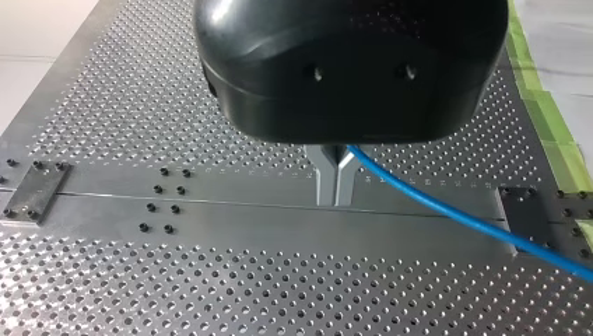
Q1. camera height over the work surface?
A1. It's 43.9 centimeters up.

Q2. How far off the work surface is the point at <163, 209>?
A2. It's 0.0 centimeters up.

